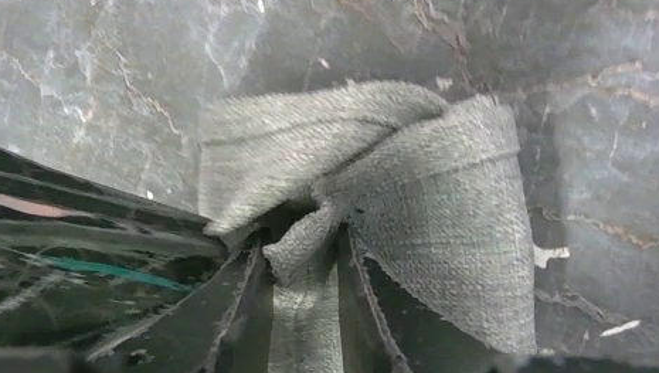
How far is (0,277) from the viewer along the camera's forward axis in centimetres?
10.4

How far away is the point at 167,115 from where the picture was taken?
200 mm

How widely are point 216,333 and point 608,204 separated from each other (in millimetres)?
91

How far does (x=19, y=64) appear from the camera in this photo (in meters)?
0.244

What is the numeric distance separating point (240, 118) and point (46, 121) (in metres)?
0.124

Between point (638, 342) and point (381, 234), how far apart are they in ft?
0.190

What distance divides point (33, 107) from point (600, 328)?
213 millimetres

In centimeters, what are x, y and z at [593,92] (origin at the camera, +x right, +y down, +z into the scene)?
(5.8, -2.1, 13.5)

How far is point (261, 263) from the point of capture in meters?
0.131

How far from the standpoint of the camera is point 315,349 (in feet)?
0.551

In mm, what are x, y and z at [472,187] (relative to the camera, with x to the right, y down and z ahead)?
(31, 0, 132)

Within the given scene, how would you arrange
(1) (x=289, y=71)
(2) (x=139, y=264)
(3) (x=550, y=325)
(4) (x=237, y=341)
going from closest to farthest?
(4) (x=237, y=341) → (2) (x=139, y=264) → (3) (x=550, y=325) → (1) (x=289, y=71)

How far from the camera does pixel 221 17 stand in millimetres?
190

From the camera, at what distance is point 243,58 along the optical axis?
18.5cm

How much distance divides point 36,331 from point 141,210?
0.030 metres

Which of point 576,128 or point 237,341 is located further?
point 576,128

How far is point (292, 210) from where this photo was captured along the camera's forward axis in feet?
0.466

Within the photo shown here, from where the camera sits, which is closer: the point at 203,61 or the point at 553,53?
the point at 553,53

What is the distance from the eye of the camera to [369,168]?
135 mm

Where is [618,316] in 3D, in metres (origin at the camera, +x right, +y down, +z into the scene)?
(0.061, 0.028, 0.131)

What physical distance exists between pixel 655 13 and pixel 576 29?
0.052 feet

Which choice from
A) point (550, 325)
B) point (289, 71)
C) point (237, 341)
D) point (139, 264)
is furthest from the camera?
point (289, 71)

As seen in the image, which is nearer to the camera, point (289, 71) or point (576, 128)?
point (576, 128)
